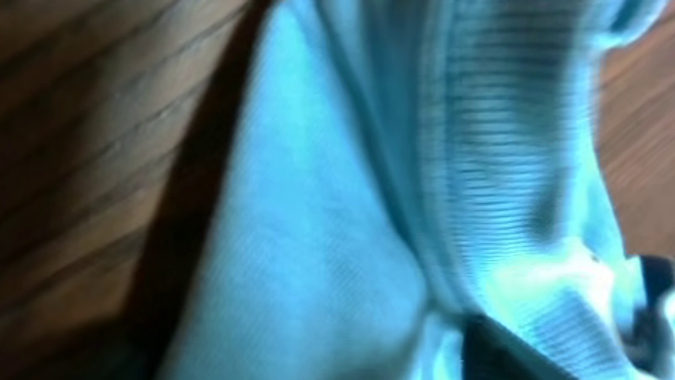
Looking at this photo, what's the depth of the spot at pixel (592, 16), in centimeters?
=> 7.8 cm from the camera.
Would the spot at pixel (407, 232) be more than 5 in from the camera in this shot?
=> no
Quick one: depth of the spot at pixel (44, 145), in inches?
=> Approximately 2.8 in.
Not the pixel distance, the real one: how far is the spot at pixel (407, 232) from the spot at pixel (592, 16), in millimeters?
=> I get 51 mm.
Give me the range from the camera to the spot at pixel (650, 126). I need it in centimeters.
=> The depth is 17.3 cm.
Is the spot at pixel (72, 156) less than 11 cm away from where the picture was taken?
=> yes
